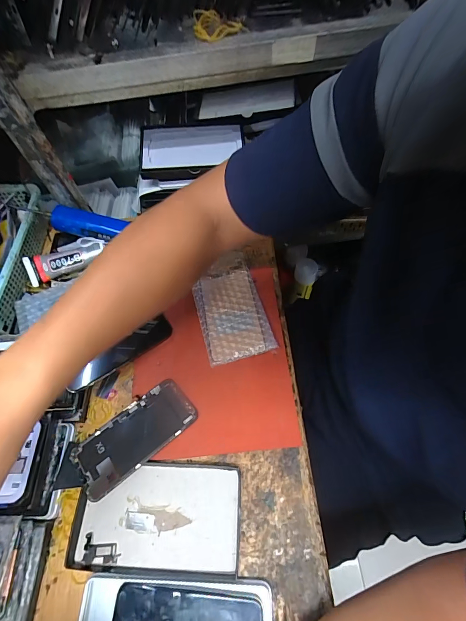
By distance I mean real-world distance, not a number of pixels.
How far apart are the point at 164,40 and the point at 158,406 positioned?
0.44m

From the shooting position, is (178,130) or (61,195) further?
(178,130)

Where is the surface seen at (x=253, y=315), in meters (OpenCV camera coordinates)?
(0.029, 0.006, 0.434)

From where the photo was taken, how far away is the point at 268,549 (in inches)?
12.69

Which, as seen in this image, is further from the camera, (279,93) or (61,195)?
(279,93)

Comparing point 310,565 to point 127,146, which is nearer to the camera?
point 310,565

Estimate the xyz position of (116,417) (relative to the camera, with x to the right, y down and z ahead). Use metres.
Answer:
(-0.143, 0.132, 0.389)

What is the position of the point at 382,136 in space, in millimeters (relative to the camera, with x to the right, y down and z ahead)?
(103, -121, 219)

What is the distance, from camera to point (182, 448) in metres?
0.37

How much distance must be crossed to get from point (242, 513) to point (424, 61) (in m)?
0.41

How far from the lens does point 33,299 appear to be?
1.446 ft

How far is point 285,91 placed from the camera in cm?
52.4

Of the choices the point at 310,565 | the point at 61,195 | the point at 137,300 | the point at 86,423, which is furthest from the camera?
the point at 61,195

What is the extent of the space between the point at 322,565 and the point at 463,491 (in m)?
0.15

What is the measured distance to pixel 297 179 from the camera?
0.968 feet

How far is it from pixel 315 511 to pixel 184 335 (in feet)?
0.84

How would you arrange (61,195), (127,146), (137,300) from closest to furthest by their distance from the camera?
(137,300)
(61,195)
(127,146)

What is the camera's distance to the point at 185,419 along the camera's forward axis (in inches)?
14.98

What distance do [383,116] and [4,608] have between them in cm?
51.3

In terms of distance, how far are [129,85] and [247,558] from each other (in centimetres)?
54.2

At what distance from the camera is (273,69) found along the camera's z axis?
36.9cm

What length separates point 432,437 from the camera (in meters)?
0.32

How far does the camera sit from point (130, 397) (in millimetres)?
413
